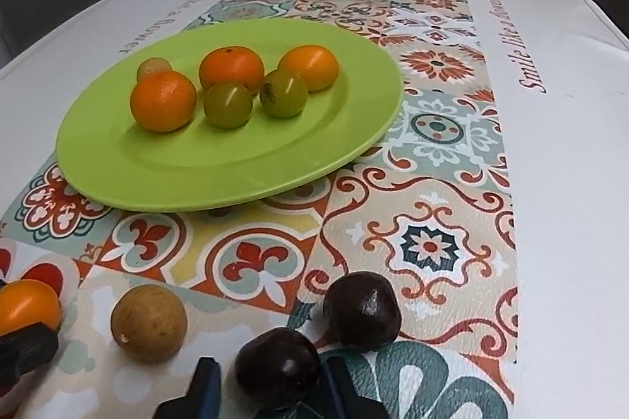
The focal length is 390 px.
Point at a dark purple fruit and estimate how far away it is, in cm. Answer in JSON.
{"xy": [276, 368], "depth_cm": 11.7}
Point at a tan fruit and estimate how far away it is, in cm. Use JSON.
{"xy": [146, 319], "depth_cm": 12.9}
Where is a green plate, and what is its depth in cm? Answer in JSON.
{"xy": [199, 165], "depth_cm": 19.8}
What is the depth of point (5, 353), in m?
0.117
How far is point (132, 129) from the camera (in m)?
0.230
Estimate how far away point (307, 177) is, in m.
0.162
